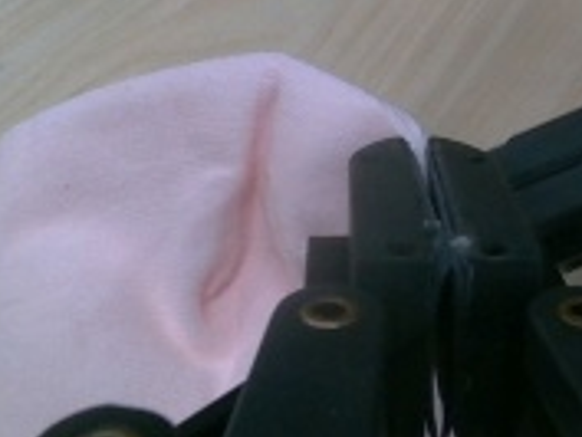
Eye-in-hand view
Query: Report the depth value at the point at <156, 287>. [millimetres] Roughly is fine. Return JSON.
Result: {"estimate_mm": 134}
Query: Do you think the point at <27, 172> or the point at <573, 31> is closer to the camera? Return JSON.
Result: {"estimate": "point at <27, 172>"}
Query: 480 mm — is the point at <373, 1> closer than that to the camera? Return JSON.
Result: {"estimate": true}
Query: How far from the camera would you say the point at <162, 93> is (millimetres)? Roughly is fine. Return JSON.
Result: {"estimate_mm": 130}
Query: Compute the depth of the point at <389, 182> in camera coordinates. [millimetres] Roughly is fine. Return JSON.
Result: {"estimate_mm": 88}
Query: distance from the point at <162, 93> to the point at <330, 261> (millimetres)? Roughly is fine. Return JSON.
Result: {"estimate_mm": 56}
